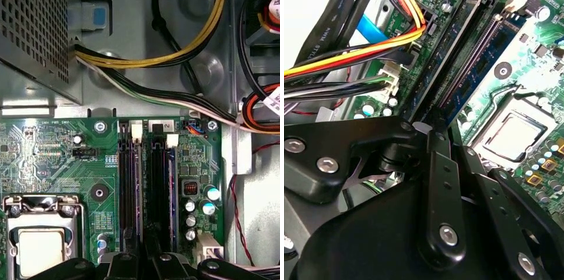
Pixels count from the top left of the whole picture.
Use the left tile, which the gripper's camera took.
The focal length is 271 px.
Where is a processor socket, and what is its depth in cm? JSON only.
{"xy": [40, 245], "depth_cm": 17.2}
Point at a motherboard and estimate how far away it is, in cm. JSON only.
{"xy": [43, 156], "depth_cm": 17.8}
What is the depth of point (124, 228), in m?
0.160
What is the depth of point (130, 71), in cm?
18.1
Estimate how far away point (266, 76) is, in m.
0.178
